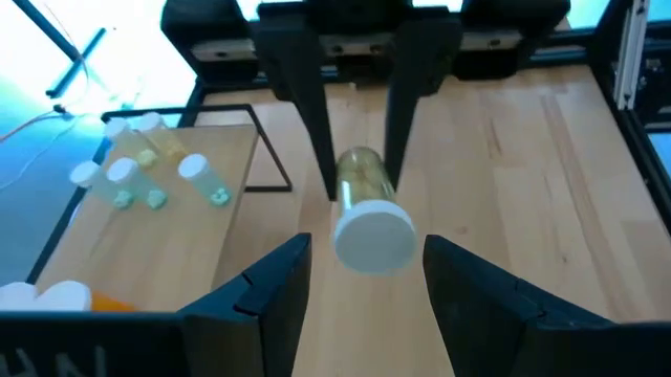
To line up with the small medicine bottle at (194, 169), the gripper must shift left.
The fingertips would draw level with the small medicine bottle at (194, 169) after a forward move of 20.5 cm.
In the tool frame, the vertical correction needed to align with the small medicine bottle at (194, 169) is 3.2 cm down.
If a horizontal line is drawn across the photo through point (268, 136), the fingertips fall below it.
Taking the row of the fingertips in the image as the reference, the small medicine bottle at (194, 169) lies above it.
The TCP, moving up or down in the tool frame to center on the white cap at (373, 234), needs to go 0.5 cm up.
